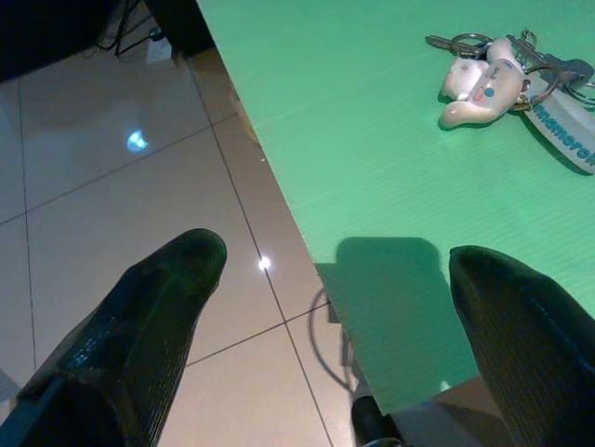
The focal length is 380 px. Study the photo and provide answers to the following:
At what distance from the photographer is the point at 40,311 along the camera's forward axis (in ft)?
2.694

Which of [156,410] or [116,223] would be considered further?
[116,223]

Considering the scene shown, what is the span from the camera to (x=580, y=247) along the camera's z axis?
15.6cm

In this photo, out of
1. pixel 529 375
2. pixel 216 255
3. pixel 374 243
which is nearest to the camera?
pixel 529 375

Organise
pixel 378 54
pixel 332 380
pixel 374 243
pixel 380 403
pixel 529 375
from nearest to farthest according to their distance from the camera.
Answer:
pixel 529 375 < pixel 380 403 < pixel 374 243 < pixel 378 54 < pixel 332 380

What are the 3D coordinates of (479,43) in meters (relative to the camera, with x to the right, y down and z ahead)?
(0.098, -0.101, 0.205)

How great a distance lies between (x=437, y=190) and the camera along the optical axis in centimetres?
17.6

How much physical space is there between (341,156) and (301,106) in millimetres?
41

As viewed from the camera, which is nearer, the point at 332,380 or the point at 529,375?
the point at 529,375

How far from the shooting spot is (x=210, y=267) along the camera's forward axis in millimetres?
95

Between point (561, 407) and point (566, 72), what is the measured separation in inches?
7.33

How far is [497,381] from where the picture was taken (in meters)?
0.079

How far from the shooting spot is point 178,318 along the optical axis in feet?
0.251

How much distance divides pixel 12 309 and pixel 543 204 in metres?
1.025

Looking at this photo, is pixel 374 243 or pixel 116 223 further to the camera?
pixel 116 223

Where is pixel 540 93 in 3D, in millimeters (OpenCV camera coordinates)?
(113, -63, 175)

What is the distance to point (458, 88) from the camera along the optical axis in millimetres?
180

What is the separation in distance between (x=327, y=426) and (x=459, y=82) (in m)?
0.625

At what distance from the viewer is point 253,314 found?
28.91 inches

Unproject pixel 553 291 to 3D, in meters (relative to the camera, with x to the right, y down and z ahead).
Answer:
(0.048, 0.012, 0.070)

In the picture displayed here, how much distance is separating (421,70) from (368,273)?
119 millimetres

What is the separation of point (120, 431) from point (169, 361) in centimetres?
1.7

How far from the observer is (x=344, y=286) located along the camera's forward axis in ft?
0.543
